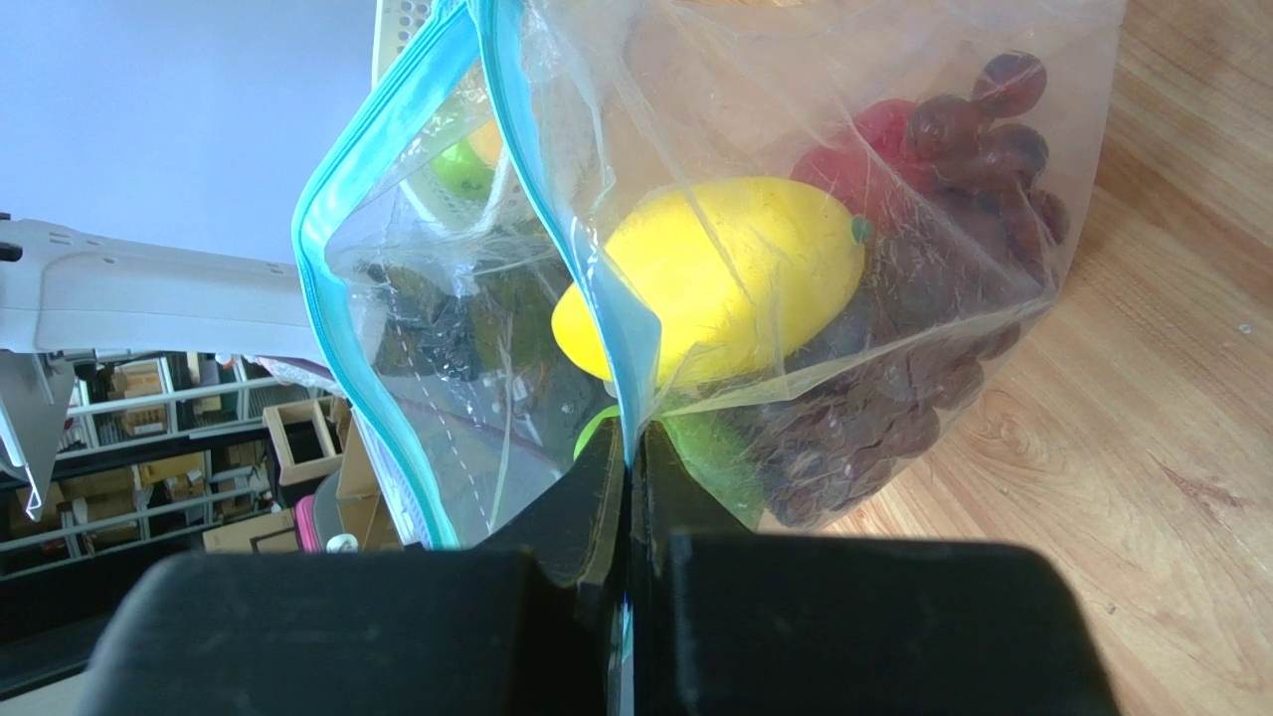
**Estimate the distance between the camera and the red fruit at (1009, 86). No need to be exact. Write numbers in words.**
Twenty-four centimetres

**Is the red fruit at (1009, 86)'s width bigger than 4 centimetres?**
No

